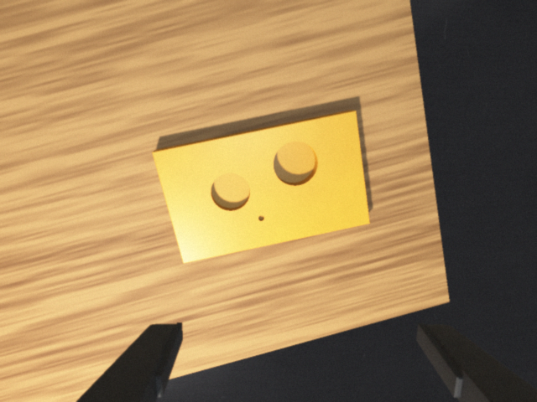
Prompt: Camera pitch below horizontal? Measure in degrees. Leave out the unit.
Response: 74

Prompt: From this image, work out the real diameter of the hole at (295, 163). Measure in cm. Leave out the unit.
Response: 3

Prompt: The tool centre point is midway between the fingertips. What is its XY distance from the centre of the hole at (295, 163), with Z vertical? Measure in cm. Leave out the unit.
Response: 3

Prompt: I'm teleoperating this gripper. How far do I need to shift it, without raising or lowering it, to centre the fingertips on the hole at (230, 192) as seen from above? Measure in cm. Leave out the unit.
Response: 2

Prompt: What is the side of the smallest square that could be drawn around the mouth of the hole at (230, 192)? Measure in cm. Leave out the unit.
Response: 3

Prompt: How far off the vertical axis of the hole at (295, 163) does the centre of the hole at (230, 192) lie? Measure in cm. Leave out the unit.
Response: 5

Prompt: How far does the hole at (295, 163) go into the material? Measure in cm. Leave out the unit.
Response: 1

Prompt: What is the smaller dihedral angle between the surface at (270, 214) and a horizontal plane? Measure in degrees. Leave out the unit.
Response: 0

